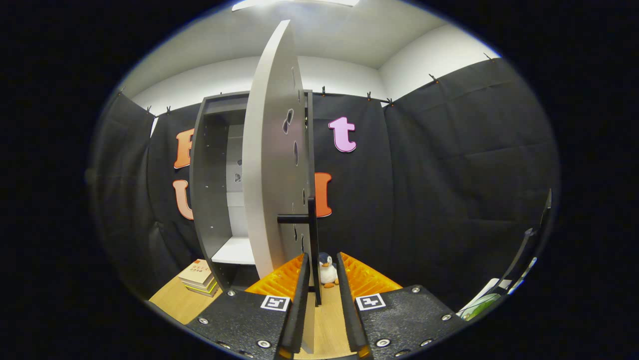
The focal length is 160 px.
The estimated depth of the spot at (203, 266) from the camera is 57.4 cm.
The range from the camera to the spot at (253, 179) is 11.9 cm.
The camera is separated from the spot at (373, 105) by 117.0 cm.
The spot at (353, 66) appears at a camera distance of 152.2 cm.
